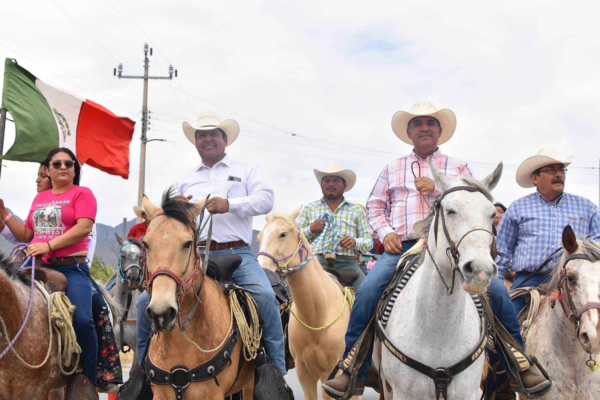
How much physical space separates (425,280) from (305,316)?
2.80m

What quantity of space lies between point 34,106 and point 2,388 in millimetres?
4710

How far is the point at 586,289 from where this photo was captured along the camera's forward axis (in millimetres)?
4742

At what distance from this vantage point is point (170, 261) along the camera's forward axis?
4.01 metres

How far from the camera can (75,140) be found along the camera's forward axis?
8844 mm

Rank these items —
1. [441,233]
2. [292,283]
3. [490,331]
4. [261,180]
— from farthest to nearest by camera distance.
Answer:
[292,283]
[261,180]
[490,331]
[441,233]

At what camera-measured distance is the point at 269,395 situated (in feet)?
15.5

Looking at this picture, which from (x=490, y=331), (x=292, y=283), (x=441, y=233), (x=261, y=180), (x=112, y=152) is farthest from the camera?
(x=112, y=152)

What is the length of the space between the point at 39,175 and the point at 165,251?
9.33 ft

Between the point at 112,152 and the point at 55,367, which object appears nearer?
the point at 55,367

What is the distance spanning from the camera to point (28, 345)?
4777mm

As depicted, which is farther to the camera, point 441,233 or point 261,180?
point 261,180

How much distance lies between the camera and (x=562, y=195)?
19.7ft

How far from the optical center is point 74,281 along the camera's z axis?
5.31 metres

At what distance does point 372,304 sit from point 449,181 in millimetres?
1444

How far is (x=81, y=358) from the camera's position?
5270 mm

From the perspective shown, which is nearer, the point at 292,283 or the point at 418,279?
the point at 418,279

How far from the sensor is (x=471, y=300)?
15.0ft

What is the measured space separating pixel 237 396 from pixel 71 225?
2.41 meters

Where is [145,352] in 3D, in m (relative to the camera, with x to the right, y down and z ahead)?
(-1.26, 1.24, 4.72)

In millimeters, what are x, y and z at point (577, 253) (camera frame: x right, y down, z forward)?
(2412, 467, 5039)

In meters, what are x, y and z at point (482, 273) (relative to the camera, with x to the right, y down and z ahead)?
(1.06, 0.43, 3.36)

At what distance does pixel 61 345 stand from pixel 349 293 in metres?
3.57
